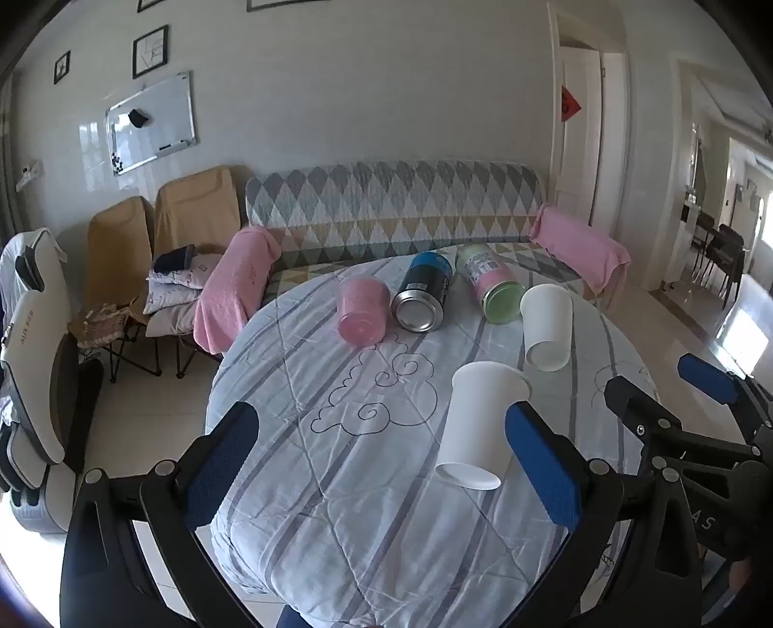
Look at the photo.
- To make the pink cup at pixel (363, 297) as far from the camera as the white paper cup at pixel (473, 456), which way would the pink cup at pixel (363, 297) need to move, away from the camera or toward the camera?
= toward the camera
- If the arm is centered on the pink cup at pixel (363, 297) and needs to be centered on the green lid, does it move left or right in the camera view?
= right
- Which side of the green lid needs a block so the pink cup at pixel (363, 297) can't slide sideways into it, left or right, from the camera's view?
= left
